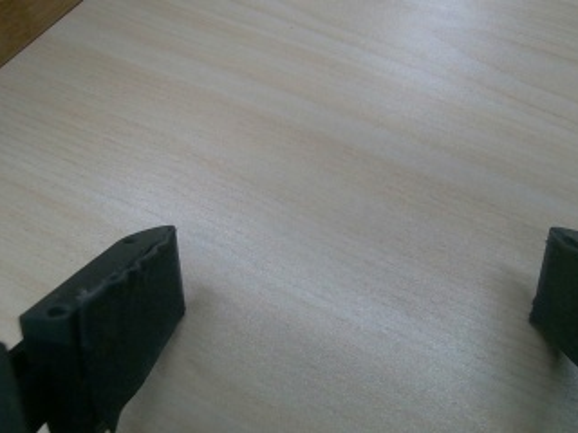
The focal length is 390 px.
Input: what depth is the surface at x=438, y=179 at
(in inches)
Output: 4.5 inches
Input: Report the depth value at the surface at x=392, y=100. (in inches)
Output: 5.1 inches
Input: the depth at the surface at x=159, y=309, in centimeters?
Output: 7.7 centimeters
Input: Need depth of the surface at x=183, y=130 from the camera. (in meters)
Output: 0.129 meters
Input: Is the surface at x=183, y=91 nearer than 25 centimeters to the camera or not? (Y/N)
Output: Y
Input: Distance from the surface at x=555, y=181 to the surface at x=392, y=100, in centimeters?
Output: 5.7 centimeters
